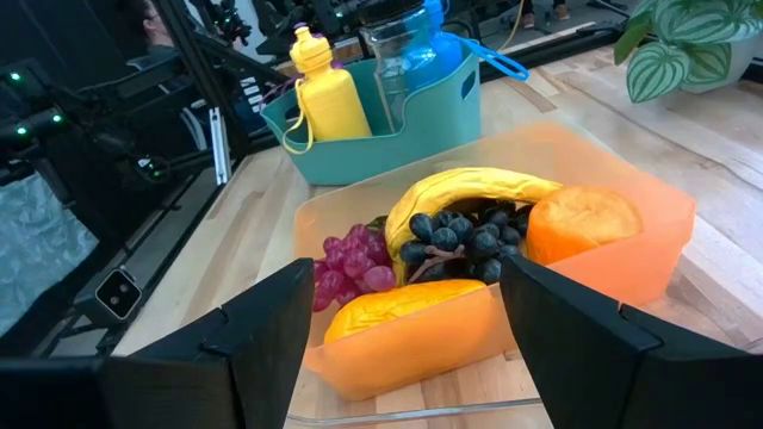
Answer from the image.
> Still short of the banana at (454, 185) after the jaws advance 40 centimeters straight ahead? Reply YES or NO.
NO
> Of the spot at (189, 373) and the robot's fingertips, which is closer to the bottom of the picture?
the spot at (189, 373)
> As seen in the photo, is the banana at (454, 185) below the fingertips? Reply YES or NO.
NO
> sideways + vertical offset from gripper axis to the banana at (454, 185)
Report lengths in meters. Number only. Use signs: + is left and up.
(-0.046, -0.027)
